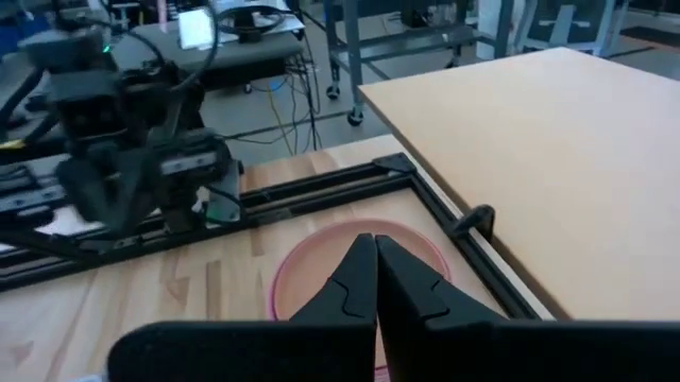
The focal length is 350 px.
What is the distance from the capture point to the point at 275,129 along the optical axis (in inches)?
88.84

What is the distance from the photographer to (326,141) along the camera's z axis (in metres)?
2.121

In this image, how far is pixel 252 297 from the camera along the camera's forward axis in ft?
1.430

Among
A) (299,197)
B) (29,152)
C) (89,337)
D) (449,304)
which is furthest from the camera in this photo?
(29,152)

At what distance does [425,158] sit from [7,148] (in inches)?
30.66

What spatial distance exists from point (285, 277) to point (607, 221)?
0.458 m

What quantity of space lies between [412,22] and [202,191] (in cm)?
341.3

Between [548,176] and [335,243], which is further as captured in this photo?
[548,176]

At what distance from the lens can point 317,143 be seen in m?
2.091

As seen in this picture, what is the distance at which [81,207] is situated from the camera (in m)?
0.289

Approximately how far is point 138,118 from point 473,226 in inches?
16.30

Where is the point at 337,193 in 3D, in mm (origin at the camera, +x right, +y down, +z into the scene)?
(-14, 0, 568)

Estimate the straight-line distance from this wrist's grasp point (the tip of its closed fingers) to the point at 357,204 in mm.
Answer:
456

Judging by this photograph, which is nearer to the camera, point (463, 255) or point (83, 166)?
point (83, 166)

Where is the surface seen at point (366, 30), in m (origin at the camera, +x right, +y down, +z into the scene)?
(0.205, -1.647, 3.443)

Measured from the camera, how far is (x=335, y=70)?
2.697m

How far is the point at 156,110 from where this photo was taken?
39.5 cm

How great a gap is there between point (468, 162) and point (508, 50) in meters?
2.735

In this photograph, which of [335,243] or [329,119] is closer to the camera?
[335,243]

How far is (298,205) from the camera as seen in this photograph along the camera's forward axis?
55.4cm

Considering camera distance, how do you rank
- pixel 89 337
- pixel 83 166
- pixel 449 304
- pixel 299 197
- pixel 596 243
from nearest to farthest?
pixel 449 304, pixel 83 166, pixel 89 337, pixel 596 243, pixel 299 197

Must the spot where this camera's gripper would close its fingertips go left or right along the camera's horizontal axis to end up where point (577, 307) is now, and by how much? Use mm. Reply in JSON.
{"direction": "right", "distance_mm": 252}

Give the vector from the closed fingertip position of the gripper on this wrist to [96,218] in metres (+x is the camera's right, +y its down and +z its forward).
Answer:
(-0.226, 0.003, 0.184)

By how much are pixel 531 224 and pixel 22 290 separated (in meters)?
0.734

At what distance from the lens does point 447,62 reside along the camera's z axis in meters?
2.968

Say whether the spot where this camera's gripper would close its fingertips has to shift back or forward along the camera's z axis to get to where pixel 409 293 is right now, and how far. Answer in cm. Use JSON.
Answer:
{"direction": "back", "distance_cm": 4.1}

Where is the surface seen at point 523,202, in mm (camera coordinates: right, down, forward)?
(280, 13, 539)
